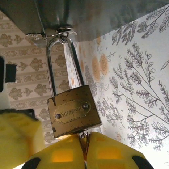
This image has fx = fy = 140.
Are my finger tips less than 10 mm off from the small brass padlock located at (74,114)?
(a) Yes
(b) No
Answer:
b
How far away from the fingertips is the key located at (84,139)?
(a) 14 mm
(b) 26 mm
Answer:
a
